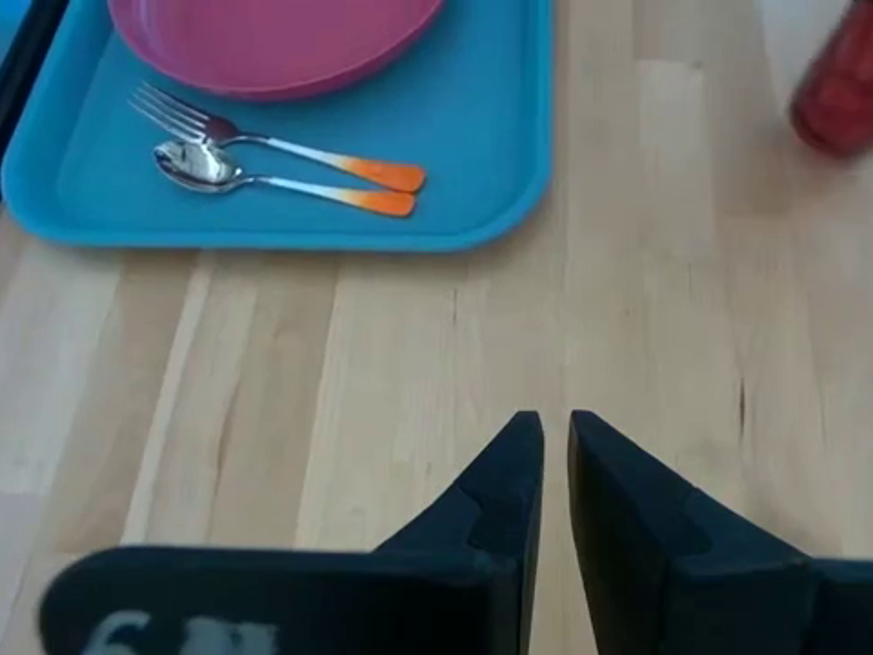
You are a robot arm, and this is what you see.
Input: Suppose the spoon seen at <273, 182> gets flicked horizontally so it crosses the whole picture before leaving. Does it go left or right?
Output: Right.
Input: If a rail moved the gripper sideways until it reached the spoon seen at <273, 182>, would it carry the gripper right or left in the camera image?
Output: Left.
